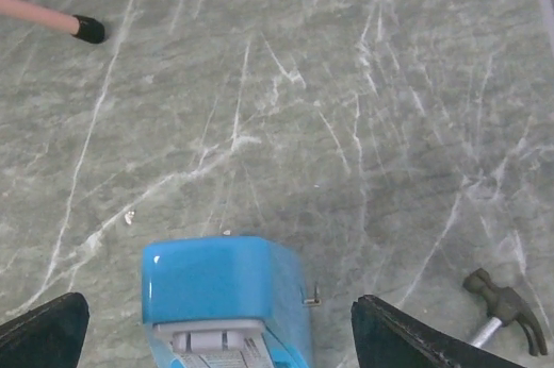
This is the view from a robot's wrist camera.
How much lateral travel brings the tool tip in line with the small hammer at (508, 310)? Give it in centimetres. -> 18.5 cm right
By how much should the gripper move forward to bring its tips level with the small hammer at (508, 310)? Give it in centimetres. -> approximately 8.2 cm
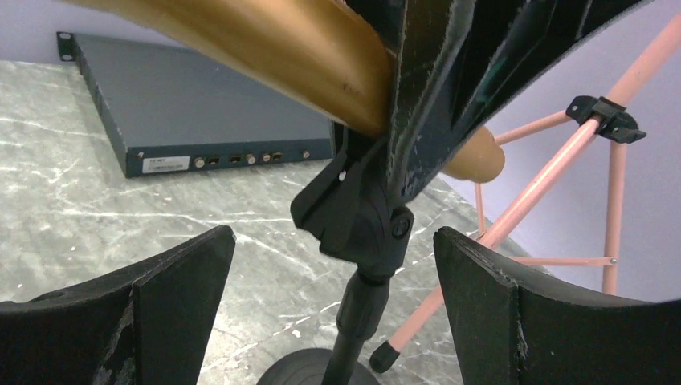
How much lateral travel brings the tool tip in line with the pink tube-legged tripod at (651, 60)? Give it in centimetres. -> 27.6 cm right
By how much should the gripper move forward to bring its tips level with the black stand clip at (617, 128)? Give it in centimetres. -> approximately 17.2 cm
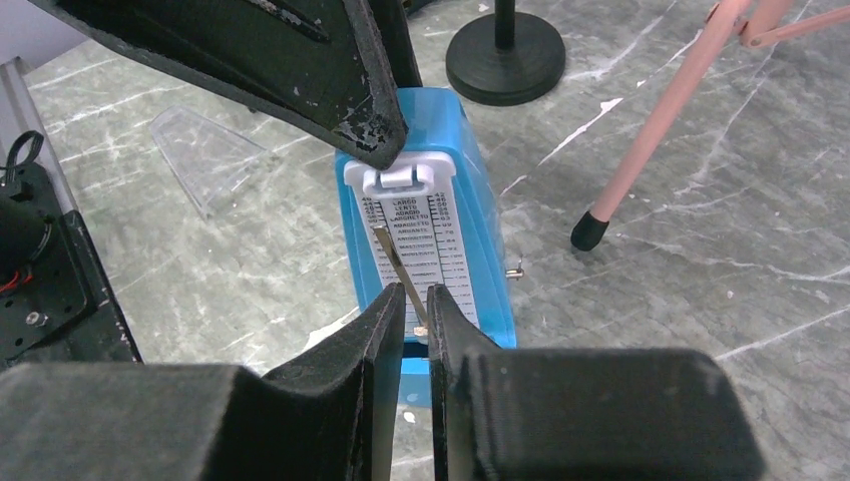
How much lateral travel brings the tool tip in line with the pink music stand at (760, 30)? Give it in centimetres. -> 24.9 cm right
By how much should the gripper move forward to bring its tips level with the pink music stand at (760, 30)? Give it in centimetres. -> approximately 24.5 cm
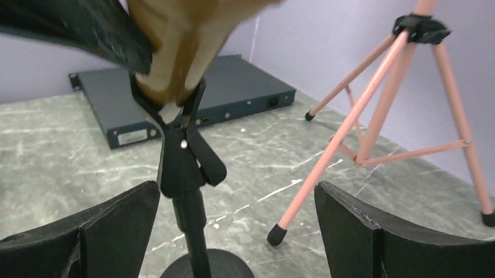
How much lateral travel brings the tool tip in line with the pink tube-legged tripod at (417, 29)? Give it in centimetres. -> 20.5 cm right
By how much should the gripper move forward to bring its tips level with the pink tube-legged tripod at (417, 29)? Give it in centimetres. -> approximately 23.9 cm
